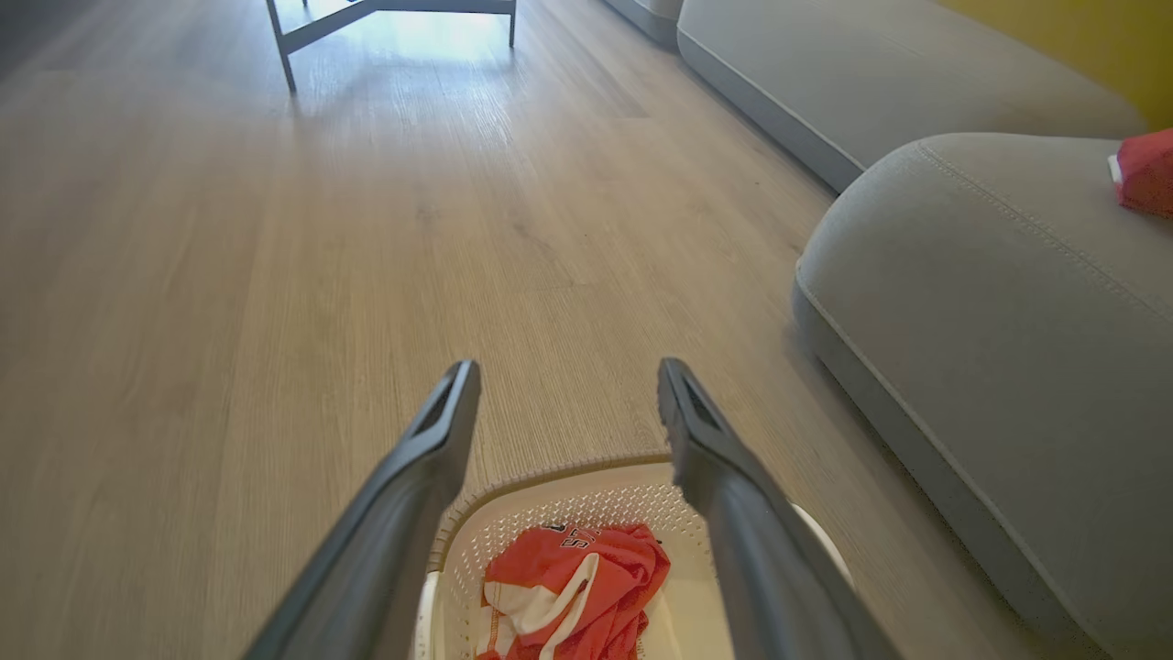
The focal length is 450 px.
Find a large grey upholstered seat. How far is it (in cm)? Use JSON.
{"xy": [983, 287], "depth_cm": 42.8}
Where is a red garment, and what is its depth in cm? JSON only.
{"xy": [575, 576], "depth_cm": 37.7}
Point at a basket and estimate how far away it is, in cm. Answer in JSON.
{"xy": [617, 496], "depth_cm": 41.6}
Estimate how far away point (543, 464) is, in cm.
53.2
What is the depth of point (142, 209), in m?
0.721
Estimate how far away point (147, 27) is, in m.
1.189
